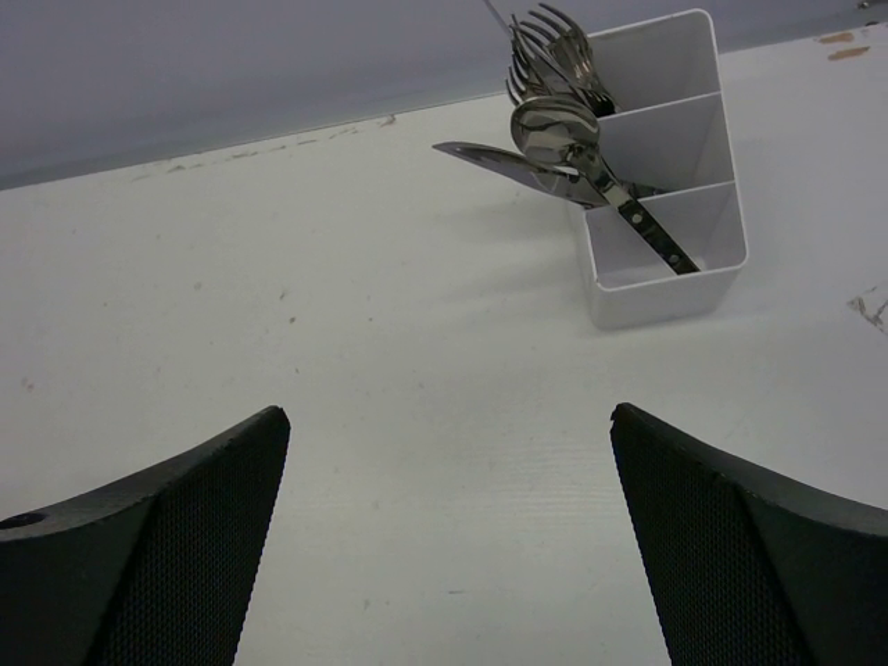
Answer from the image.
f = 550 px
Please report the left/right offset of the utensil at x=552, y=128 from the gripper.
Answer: 2.0 inches to the right
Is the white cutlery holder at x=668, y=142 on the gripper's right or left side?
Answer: Right
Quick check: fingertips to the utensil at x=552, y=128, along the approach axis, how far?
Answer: 7.2 inches
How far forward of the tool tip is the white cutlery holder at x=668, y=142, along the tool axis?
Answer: 9.8 inches
